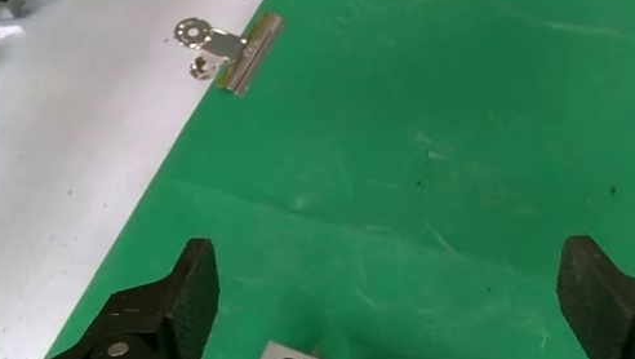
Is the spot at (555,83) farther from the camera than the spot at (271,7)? no
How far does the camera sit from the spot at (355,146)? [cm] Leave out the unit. 32.4
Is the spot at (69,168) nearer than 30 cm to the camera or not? no
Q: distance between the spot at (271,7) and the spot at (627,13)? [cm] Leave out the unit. 23.9
